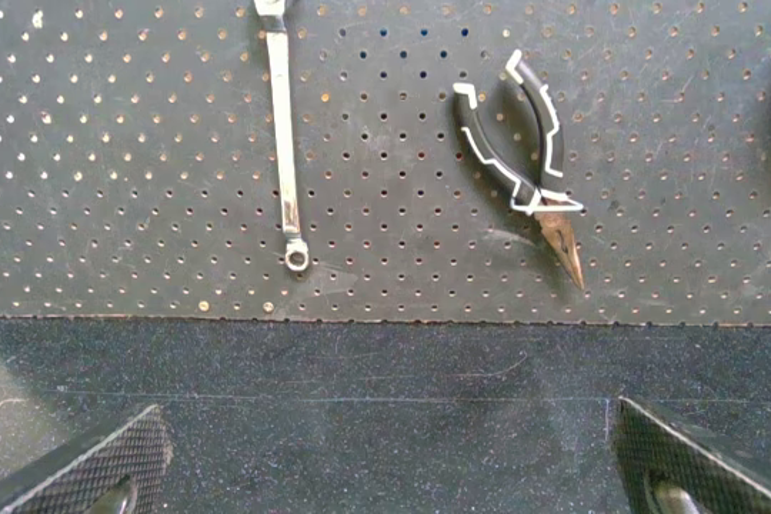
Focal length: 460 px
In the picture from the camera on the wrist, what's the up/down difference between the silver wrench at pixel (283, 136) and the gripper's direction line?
0.008 metres up

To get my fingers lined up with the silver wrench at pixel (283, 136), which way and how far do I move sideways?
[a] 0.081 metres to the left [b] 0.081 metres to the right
[a]

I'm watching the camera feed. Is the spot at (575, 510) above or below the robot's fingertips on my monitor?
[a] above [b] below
[b]

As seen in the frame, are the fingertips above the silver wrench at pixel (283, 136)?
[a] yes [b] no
[b]

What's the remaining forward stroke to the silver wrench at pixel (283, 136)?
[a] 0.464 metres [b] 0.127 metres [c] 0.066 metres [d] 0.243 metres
[d]

